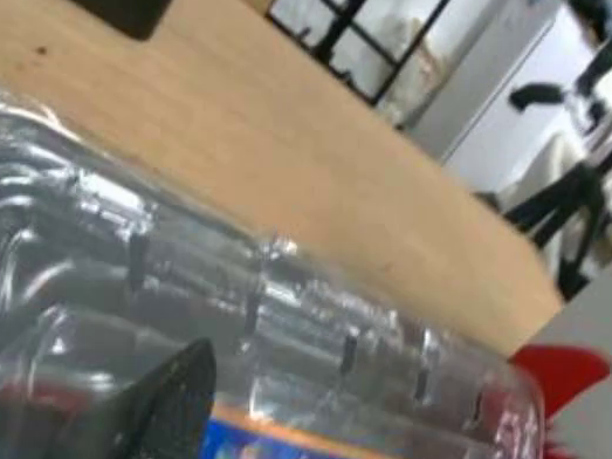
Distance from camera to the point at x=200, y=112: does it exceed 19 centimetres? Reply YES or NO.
YES
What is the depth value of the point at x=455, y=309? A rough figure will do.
48 centimetres
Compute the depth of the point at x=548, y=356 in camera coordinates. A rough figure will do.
36 centimetres
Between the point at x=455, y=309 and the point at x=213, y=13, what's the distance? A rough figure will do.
27 centimetres
